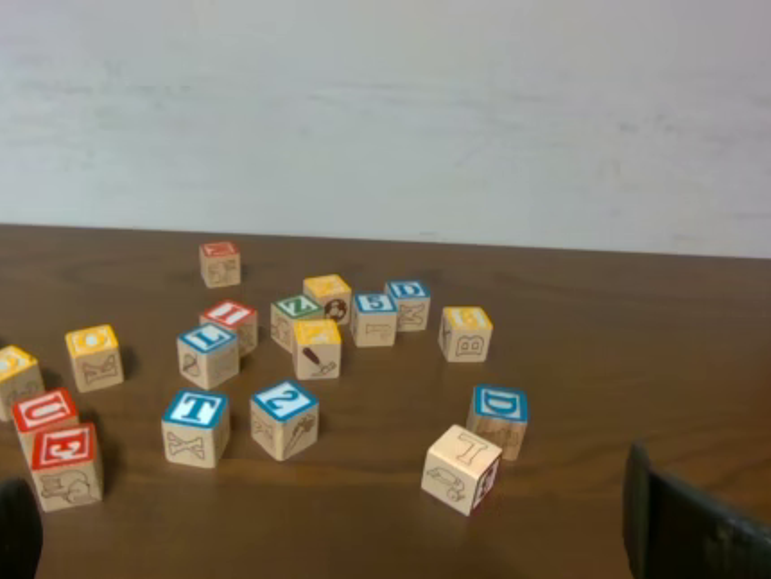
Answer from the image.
How should the gripper move laterally to back off from the pale block at x=463, y=458: to the right or to the left?
a: right b: left
b
fingertips past the pale block at x=463, y=458 after moving the gripper 8 cm forward?
a: Yes b: No
b
